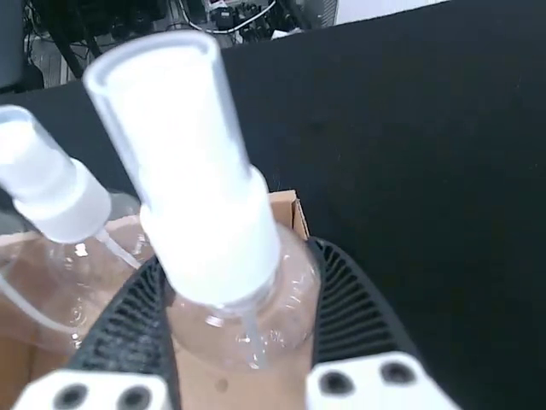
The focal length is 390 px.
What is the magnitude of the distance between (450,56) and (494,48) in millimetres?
39

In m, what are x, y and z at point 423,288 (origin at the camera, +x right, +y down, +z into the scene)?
(0.095, 0.054, 0.239)

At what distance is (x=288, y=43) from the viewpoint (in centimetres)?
35.8

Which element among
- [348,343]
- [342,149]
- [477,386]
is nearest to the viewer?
[348,343]

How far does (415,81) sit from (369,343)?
291 mm

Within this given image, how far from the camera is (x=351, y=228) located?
0.27 meters

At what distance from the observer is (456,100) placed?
1.035 feet

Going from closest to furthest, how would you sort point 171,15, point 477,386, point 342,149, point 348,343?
point 348,343, point 477,386, point 342,149, point 171,15

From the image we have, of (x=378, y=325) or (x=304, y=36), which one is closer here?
(x=378, y=325)

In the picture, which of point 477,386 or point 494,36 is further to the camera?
point 494,36

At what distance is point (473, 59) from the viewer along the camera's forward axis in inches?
13.12

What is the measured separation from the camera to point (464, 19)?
357 mm

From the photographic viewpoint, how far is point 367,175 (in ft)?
0.94

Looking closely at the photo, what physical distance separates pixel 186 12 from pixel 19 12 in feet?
3.02

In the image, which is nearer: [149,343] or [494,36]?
[149,343]

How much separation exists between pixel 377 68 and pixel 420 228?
155 millimetres

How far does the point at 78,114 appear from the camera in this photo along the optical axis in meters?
0.32

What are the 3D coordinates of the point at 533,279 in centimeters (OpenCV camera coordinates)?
(16.2, 4.9, 23.7)

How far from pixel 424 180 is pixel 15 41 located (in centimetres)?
54.4

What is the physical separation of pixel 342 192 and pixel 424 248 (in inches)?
2.61

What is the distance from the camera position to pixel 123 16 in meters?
1.35

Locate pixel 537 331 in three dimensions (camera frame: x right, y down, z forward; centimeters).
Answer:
(15.4, 7.5, 22.1)

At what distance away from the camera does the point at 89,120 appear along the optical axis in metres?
0.32
